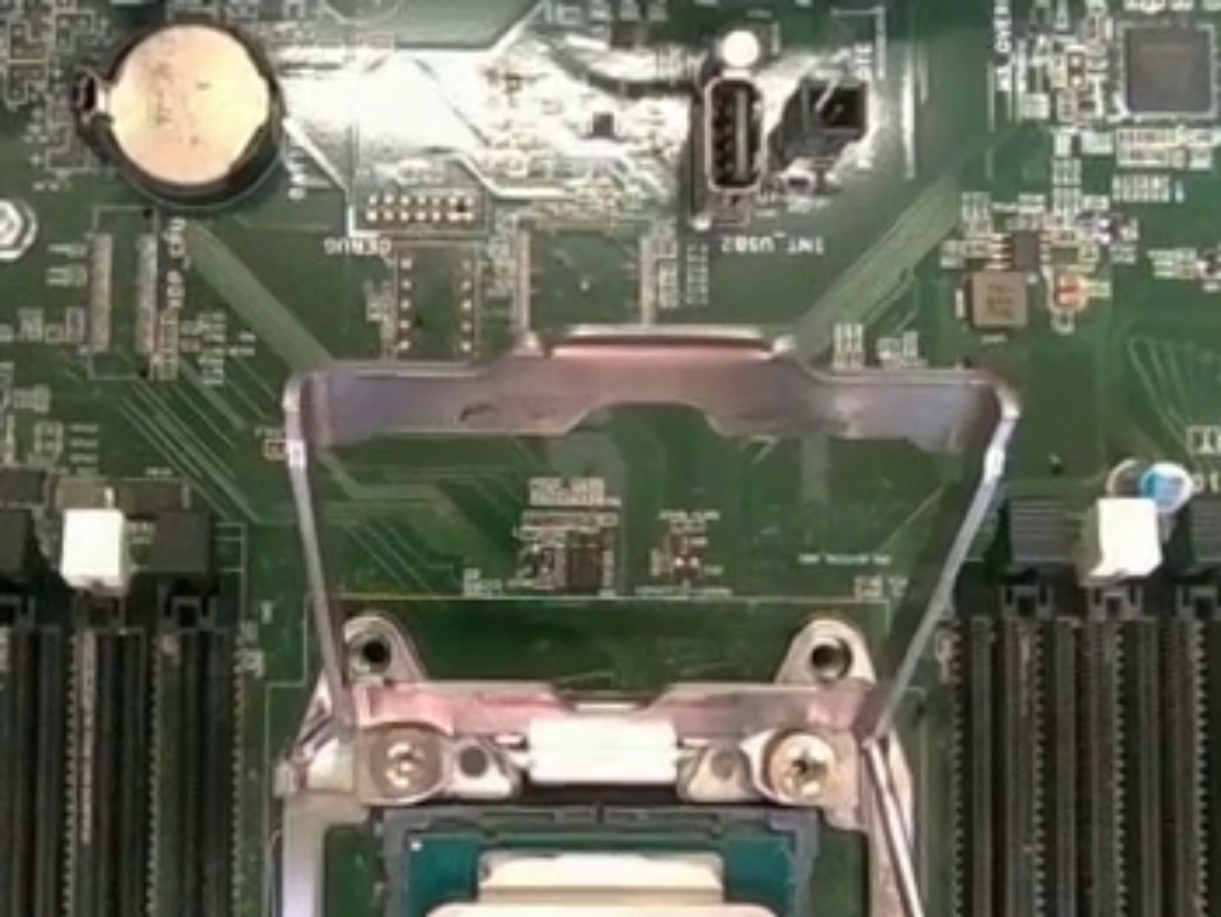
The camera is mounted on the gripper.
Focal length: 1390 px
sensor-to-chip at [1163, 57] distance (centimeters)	17
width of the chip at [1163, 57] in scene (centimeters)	1
